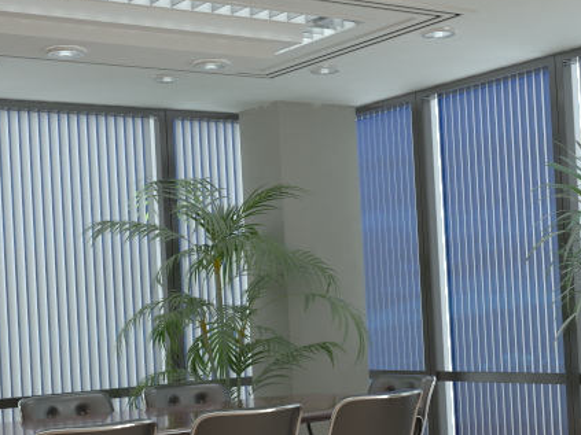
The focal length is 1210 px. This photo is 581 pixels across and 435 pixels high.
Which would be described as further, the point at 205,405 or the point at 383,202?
the point at 383,202

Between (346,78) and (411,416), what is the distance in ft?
10.7

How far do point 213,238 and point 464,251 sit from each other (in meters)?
1.99

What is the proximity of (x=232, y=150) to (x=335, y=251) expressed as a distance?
4.35 ft

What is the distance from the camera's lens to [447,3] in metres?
7.00

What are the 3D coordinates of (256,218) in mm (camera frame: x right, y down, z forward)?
(-286, 16, 10207)

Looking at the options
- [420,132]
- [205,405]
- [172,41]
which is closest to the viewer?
[172,41]

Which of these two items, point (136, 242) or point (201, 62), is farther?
point (136, 242)

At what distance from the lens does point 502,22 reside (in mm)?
7543

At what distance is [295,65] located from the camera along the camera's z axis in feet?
28.0

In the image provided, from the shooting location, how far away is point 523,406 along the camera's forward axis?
899 cm

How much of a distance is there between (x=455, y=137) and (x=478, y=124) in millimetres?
282

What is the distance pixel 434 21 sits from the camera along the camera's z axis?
24.2 ft

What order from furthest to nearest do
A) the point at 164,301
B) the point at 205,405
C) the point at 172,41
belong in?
the point at 164,301 → the point at 205,405 → the point at 172,41

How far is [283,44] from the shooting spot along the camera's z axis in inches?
292

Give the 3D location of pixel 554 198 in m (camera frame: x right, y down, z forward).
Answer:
(1.92, -0.14, 8.77)

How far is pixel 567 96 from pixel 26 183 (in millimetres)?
4138

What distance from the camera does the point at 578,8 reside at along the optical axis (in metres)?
7.27

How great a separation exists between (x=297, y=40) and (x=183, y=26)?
2.56ft

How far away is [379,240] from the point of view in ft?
34.2

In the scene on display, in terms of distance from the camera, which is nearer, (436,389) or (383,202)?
(436,389)

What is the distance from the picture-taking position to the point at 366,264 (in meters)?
10.6

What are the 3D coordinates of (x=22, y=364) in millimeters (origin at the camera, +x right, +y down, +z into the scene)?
(-2046, 1128, 9289)
